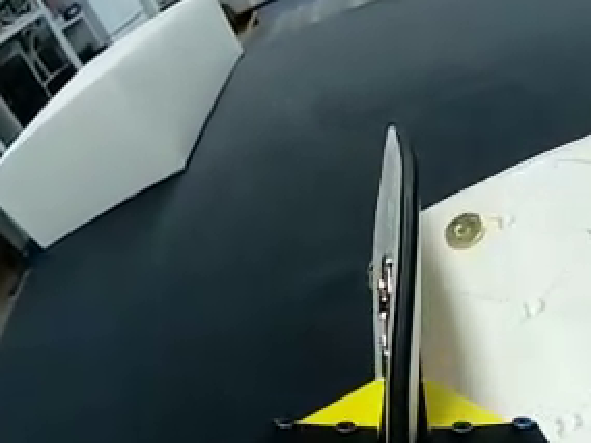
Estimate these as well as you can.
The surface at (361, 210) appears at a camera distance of 305 millimetres.
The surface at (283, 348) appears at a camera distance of 255 millimetres.
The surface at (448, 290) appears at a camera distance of 170 millimetres.
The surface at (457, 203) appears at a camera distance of 195 millimetres.
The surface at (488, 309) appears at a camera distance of 154 millimetres.
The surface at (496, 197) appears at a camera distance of 183 millimetres.
